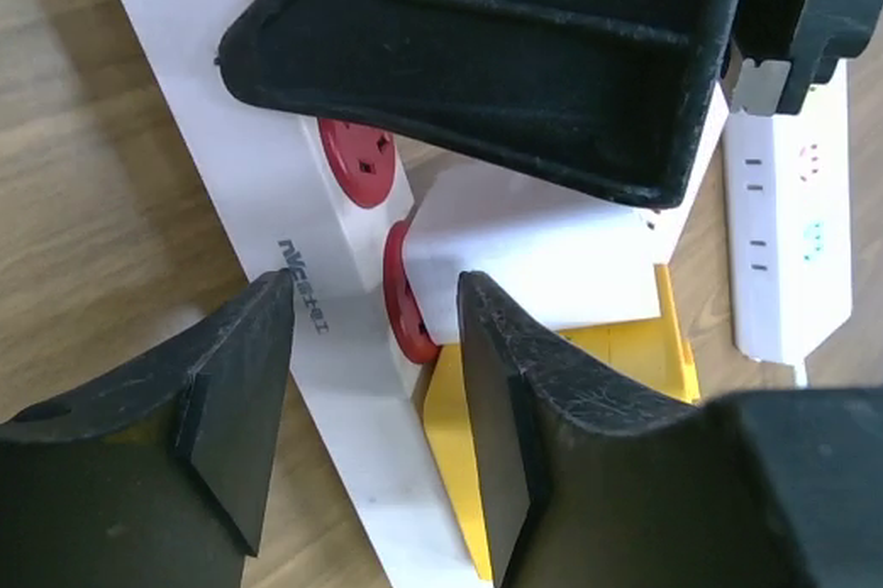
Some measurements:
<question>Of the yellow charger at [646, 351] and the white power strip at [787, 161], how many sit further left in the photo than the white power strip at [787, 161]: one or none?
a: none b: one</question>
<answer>b: one</answer>
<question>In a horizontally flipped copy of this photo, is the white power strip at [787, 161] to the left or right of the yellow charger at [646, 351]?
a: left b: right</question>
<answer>a: left</answer>
